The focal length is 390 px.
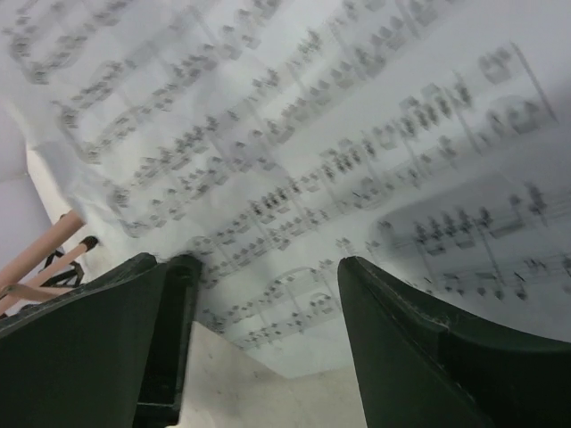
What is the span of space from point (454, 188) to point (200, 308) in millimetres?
133

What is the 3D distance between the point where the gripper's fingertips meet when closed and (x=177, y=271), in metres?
0.048

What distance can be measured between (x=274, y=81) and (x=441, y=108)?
0.065 m

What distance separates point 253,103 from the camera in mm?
163

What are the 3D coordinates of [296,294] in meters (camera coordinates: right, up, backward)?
(0.005, -0.039, -0.187)

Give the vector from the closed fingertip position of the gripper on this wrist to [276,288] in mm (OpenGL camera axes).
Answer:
(9, -18, -39)

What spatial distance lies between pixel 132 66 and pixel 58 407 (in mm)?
135

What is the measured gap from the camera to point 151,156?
0.169 m

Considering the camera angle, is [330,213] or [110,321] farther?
[330,213]

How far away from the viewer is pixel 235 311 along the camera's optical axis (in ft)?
0.646

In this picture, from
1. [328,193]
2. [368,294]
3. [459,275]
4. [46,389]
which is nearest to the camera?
[46,389]

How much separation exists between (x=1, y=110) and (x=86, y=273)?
33.8 cm

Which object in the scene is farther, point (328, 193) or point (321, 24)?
point (328, 193)

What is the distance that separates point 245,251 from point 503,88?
11.9 centimetres

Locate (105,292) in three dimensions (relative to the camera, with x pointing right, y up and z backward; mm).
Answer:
(-46, -20, -95)

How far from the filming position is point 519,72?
0.345 ft

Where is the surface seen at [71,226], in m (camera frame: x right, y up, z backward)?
(-0.144, -0.009, -0.250)

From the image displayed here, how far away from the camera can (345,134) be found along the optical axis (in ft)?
0.490

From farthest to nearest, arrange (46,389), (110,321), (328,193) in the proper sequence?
(328,193)
(110,321)
(46,389)

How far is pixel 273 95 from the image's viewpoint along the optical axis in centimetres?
15.8

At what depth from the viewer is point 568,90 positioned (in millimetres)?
99

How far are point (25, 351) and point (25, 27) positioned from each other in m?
0.148

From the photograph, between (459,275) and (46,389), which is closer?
(46,389)

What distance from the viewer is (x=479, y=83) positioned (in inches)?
4.46

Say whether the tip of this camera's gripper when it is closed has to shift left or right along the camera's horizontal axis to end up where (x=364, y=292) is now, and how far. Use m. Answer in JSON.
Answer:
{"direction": "right", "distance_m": 0.038}

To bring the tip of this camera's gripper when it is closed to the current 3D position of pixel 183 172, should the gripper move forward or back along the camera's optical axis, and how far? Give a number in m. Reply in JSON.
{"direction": "forward", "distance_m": 0.023}

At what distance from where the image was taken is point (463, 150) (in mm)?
123
